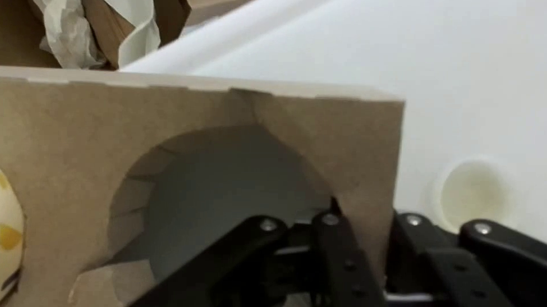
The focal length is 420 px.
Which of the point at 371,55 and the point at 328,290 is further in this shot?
the point at 371,55

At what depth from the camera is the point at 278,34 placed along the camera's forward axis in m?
0.244

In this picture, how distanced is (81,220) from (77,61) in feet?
1.348

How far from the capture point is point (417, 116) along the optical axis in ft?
0.785

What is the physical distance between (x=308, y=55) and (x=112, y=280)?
15.8 centimetres

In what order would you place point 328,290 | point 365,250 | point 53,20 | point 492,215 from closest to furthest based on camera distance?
point 328,290 < point 365,250 < point 492,215 < point 53,20

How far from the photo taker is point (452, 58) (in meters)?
0.237

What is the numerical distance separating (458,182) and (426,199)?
0.064ft

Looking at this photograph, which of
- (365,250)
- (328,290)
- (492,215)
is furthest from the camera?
(492,215)

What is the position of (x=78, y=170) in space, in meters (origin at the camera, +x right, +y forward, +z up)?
(-0.065, 0.141, -0.006)

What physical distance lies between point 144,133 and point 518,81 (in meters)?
0.206

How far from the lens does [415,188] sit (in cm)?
24.1

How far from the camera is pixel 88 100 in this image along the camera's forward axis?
0.439 ft

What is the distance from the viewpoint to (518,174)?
0.237m

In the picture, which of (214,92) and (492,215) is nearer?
(214,92)

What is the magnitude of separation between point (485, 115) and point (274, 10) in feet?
0.439

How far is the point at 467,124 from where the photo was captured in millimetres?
238

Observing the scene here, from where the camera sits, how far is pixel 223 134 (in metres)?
0.140

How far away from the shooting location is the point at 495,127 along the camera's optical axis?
0.776 ft

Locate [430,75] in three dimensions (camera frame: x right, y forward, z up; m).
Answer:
(0.089, 0.238, 0.044)

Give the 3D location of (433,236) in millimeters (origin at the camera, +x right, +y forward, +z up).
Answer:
(45, 118, -23)

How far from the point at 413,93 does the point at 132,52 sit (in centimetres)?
23.7

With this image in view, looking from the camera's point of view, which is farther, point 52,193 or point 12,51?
point 12,51
